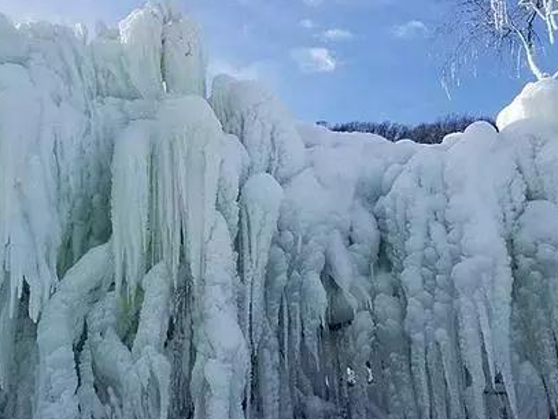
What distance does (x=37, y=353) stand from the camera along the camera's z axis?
6216mm

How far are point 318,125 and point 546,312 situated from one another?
2.70 meters

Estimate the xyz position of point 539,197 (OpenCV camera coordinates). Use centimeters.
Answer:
(216, -10, 705)

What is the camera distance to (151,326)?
6.14 metres

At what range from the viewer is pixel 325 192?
280 inches

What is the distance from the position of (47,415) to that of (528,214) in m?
4.03

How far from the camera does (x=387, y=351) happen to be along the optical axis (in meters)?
7.08

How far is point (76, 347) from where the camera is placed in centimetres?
633

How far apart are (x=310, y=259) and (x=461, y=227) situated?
123cm

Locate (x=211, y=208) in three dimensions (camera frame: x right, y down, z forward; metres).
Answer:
(-0.51, -0.01, 6.38)

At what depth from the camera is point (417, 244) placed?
686 centimetres

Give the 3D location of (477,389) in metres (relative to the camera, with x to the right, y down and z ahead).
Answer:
(1.53, 1.39, 6.61)

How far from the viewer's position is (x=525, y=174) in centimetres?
709

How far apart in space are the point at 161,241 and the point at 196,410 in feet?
4.23

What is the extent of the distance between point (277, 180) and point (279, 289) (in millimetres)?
941

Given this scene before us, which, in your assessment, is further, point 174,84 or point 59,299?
point 174,84

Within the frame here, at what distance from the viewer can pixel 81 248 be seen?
668 cm

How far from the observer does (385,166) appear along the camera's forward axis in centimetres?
756

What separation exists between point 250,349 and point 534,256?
237 cm
